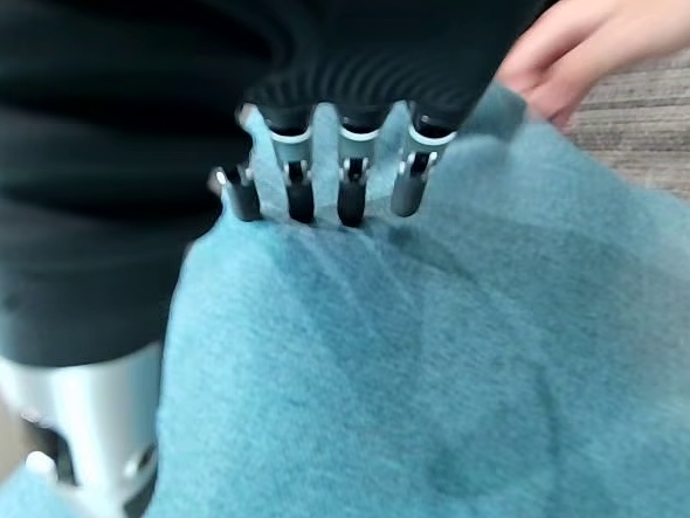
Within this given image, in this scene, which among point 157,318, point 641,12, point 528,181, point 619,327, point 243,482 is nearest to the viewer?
point 157,318

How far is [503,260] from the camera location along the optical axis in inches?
6.17

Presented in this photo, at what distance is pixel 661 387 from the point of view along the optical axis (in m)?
0.128

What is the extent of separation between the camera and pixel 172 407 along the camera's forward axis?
0.417ft

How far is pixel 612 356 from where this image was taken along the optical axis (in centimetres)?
13.5

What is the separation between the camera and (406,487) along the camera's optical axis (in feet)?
0.378

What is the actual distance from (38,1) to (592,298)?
173 mm

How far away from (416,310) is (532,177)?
8.6 centimetres

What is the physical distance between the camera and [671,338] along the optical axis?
0.137m

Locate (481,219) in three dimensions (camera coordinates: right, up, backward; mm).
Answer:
(60, 17, -167)

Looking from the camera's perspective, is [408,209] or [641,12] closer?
[408,209]

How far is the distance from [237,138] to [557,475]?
0.133 meters

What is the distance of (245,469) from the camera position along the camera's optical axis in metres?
0.117

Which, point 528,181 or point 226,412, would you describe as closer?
point 226,412

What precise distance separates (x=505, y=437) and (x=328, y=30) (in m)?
0.126

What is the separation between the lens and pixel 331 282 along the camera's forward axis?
0.496 ft

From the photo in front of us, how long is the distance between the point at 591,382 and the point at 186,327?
14.9cm

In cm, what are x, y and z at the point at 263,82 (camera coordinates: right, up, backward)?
(-1.4, 3.0, -6.3)

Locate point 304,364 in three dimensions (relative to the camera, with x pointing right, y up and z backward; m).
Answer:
(-0.015, -0.039, -0.133)

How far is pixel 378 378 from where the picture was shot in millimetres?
132

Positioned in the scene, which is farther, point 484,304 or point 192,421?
point 484,304

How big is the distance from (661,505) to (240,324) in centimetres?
14.7

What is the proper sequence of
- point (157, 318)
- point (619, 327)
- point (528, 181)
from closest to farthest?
1. point (157, 318)
2. point (619, 327)
3. point (528, 181)
